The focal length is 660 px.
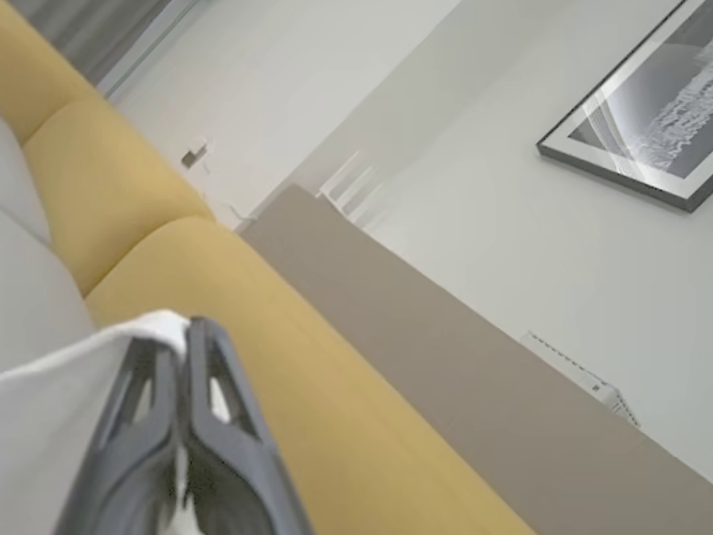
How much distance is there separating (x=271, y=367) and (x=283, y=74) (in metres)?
1.436

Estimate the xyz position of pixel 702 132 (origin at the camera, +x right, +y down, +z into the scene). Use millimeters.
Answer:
(710, -284, 1607)

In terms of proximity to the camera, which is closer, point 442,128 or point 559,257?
point 559,257

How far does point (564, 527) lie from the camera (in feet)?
3.312

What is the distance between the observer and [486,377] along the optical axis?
120.9 centimetres

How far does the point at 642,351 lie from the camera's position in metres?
1.409

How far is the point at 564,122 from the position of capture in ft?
5.982

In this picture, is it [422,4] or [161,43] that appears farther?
[161,43]

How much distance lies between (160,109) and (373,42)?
1038mm

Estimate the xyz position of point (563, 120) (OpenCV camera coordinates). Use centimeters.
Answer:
(49.8, -36.8, 183.5)

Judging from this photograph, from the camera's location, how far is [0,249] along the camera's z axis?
101.7cm

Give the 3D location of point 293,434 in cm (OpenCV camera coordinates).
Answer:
(-8.6, 23.0, 91.0)

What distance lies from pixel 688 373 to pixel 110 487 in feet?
4.666

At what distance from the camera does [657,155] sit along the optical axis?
5.346ft

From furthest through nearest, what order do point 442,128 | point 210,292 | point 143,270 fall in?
point 442,128 → point 143,270 → point 210,292

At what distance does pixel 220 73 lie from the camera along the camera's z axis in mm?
2495

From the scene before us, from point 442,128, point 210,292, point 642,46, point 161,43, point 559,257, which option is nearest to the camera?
point 210,292

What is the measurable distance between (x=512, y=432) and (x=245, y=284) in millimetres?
505

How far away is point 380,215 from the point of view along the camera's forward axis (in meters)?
1.978

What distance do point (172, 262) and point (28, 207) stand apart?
1.583 feet

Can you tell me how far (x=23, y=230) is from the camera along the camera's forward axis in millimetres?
1273

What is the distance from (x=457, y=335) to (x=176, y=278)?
1.779ft

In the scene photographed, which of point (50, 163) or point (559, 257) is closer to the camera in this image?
point (559, 257)
